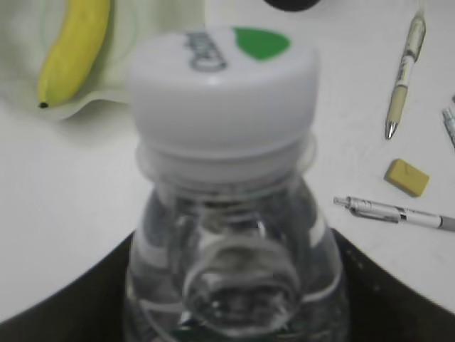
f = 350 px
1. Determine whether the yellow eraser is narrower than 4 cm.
yep
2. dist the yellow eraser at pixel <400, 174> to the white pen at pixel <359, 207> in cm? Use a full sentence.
As the crow flies, the yellow eraser at pixel <400, 174> to the white pen at pixel <359, 207> is 5.0 cm.
